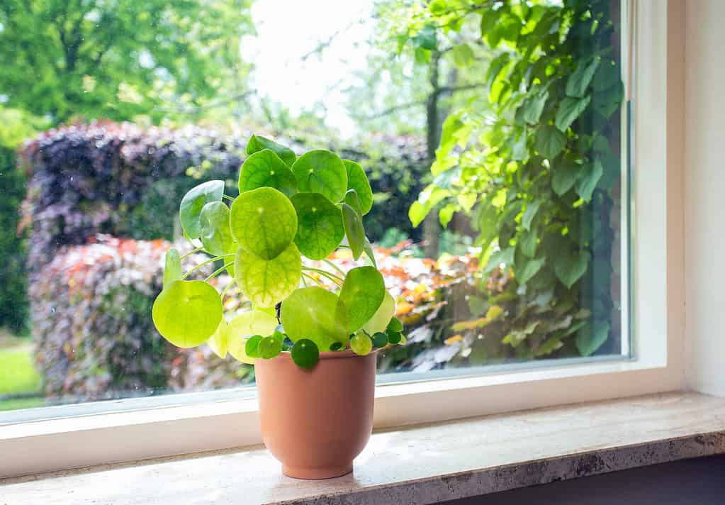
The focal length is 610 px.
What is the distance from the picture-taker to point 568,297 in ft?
4.72

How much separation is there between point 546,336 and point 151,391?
2.83 ft

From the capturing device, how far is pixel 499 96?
1426 mm

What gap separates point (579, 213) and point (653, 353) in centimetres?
36

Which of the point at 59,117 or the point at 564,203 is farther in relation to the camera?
the point at 564,203

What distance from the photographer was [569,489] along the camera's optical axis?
107 cm

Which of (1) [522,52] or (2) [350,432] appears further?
(1) [522,52]

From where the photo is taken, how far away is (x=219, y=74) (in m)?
1.13

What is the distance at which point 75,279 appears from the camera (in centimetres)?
101

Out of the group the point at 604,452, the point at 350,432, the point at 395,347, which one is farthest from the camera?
the point at 395,347

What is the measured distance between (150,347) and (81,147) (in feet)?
1.16

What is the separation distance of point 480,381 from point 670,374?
1.52ft

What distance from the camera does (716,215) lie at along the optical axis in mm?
1291

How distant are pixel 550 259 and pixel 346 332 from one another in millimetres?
793

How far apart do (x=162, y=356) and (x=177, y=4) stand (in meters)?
0.62

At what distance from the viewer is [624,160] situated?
142 cm

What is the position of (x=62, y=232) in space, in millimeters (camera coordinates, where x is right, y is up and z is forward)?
(-492, 33, 999)

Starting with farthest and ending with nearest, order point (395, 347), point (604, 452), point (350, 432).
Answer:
point (395, 347), point (604, 452), point (350, 432)

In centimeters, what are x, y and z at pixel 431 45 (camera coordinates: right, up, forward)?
(15, 46, 134)

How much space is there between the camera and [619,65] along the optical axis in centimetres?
141

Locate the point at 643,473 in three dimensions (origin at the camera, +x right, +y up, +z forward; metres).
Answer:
(0.53, -0.41, 1.14)

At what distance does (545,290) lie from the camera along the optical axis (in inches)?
56.3
